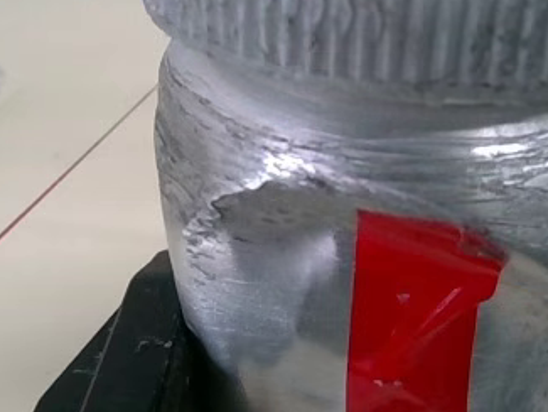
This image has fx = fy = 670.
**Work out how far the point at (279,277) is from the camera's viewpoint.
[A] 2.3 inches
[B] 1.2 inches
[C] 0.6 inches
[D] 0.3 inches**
[A] 2.3 inches

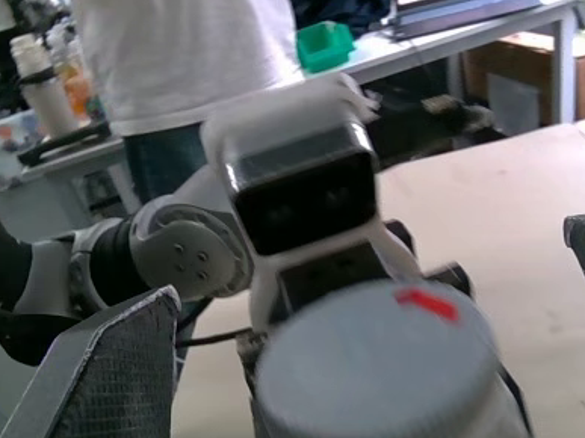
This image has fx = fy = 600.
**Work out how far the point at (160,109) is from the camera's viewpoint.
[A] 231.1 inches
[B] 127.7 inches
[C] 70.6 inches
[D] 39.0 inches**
[D] 39.0 inches

